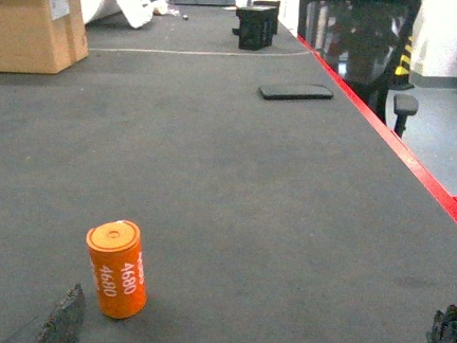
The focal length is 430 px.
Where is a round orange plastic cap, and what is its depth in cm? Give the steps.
Pixel: (117, 236)
Edge pixels: (88, 236), (139, 236)
Size in pixels = 139 − 88 = 51 px
True size ≈ 4.2 cm
Distance from the camera = focal length × true size / size in pixels = 430 × 4.2 / 51 = 35.4 cm
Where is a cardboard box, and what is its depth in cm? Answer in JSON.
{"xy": [23, 19], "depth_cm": 107.2}
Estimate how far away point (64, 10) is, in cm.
115.1
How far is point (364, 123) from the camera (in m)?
0.869
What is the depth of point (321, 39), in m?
1.839
